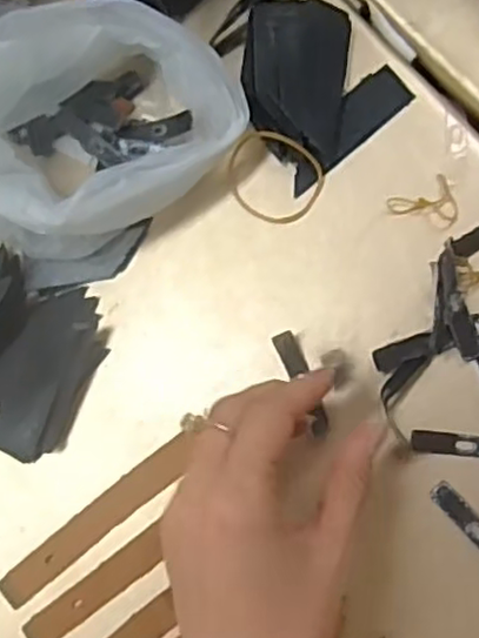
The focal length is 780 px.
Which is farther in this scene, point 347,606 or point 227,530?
point 347,606

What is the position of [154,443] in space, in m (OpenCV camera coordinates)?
(-0.041, 0.061, 0.380)

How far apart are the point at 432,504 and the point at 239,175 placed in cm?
18.5

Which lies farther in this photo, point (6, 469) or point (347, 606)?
point (6, 469)

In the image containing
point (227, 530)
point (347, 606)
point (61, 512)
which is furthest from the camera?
point (61, 512)

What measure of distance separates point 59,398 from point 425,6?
26.0 cm

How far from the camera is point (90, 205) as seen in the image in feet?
1.155

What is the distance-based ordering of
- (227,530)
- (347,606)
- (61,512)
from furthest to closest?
(61,512), (347,606), (227,530)

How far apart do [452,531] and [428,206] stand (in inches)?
6.04

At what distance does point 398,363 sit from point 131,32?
19.4 cm

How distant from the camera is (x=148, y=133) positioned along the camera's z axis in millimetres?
396

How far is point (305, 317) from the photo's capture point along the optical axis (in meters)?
0.376

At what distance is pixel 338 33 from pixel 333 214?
0.088 metres

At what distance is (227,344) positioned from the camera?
0.380 metres

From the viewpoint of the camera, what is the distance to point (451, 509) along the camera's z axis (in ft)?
1.146

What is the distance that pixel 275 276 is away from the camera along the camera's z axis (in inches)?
14.96

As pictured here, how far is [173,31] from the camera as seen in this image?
0.359m

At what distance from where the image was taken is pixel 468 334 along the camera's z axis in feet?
1.167

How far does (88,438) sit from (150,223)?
11.2 centimetres

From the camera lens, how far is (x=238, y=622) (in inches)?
10.59

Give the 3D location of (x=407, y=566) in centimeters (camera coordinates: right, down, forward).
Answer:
(7.8, 11.5, 35.1)

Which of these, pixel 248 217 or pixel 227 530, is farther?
pixel 248 217

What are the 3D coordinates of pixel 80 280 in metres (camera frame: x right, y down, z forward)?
(-0.080, -0.019, 0.399)
